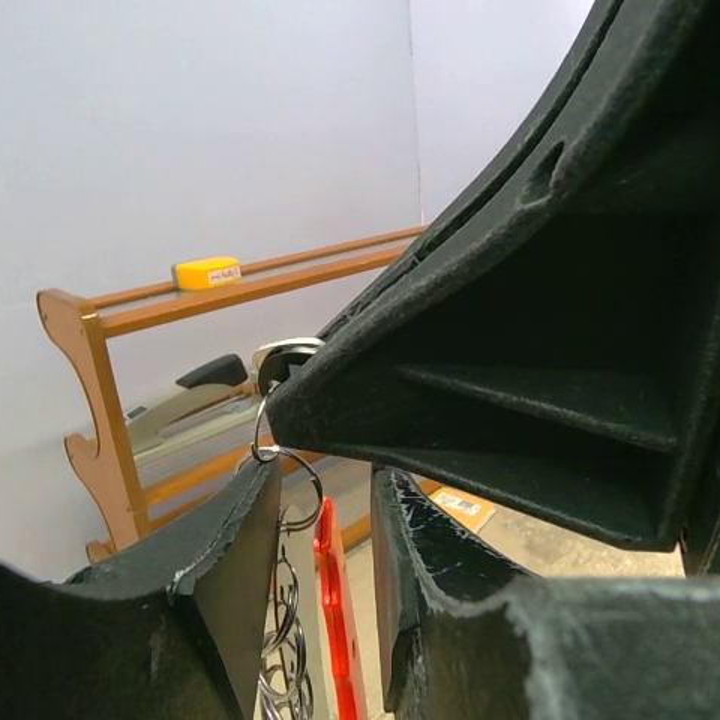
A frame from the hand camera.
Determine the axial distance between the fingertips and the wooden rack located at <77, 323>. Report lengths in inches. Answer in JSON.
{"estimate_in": 7.8}
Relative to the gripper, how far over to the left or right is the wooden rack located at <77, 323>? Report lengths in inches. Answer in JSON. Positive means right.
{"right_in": -6.9}
